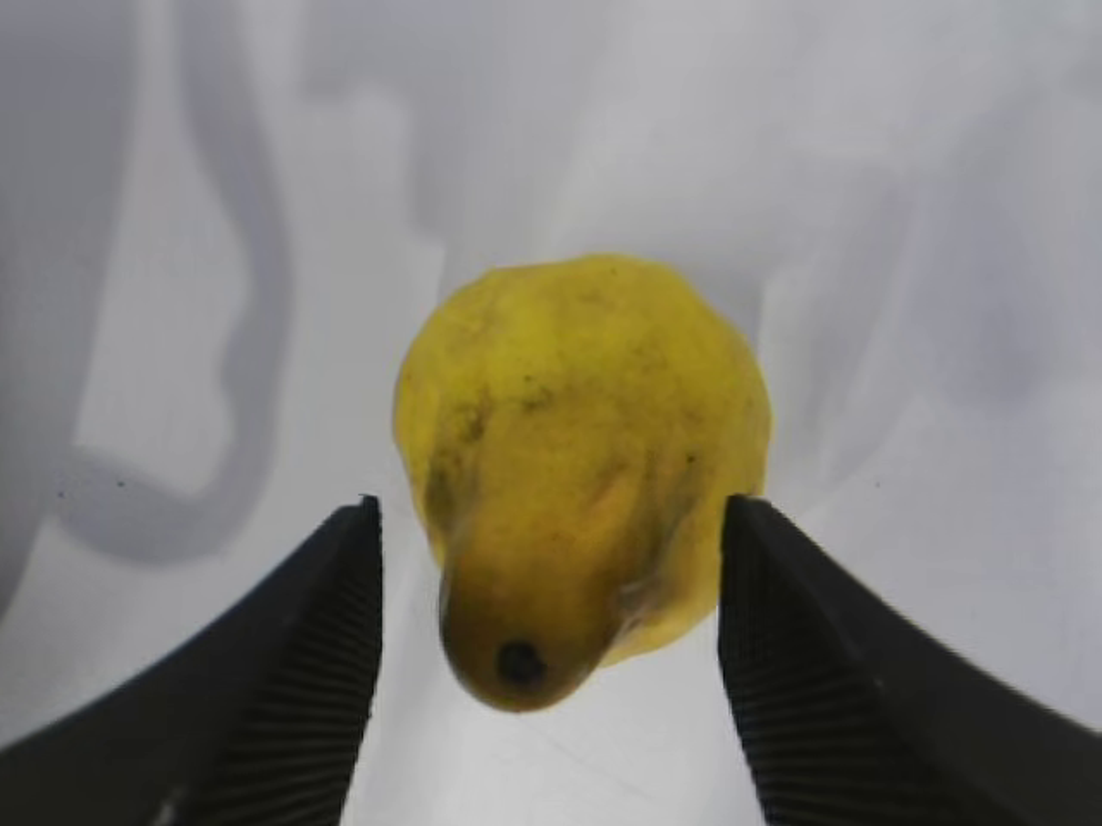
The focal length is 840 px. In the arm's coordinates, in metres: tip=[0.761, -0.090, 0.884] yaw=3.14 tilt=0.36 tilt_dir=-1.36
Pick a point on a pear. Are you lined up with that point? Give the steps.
Pear: at (577, 465)
Where the gripper would land: (546, 559)
Offset right in the picture: about 0.005 m
Offset up in the picture: about 0.014 m
Picture right, in the arm's axes = (cos(yaw), sin(yaw)) = (cos(3.14), sin(3.14)) = (-1.000, 0.002)
Picture up, in the arm's axes = (-sin(yaw), cos(yaw)) = (-0.002, -1.000)
Move = offset right * picture right + offset up * picture up = 0.005 * (-1.000, 0.002) + 0.014 * (-0.002, -1.000) = (-0.005, -0.014) m
Target = tip + move = (0.761, -0.090) + (-0.005, -0.014) = (0.756, -0.104) m
Length of the move = sqrt((-0.005)^2 + (-0.014)^2) = 0.015 m
Lined up (within 0.02 m)? 0.015 < 0.02, so yes
